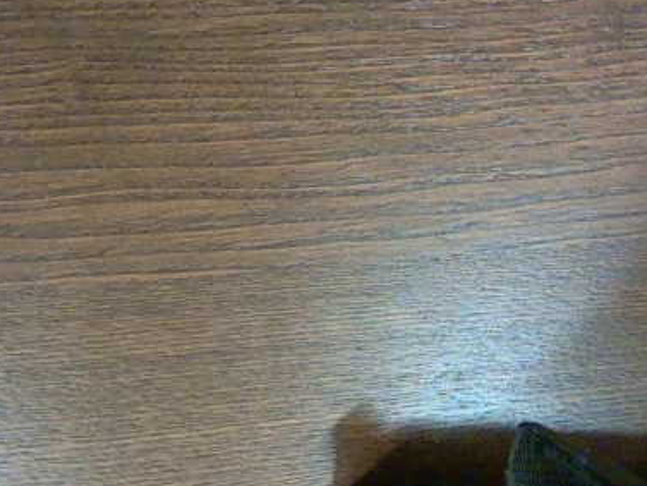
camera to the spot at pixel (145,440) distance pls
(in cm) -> 17.2 cm
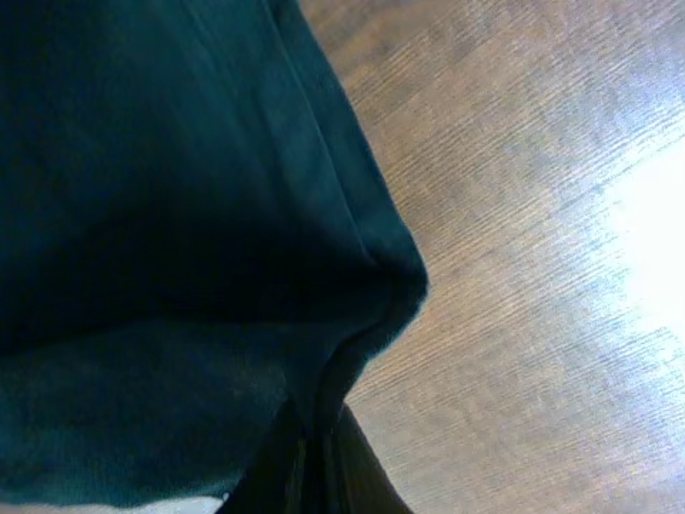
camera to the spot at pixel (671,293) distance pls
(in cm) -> 15.8 cm
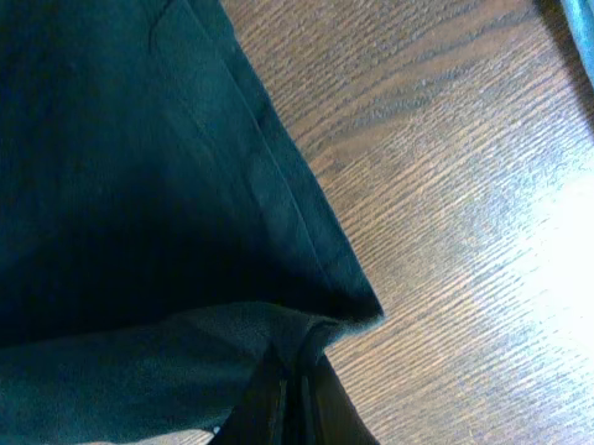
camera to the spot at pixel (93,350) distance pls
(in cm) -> 19.0 cm
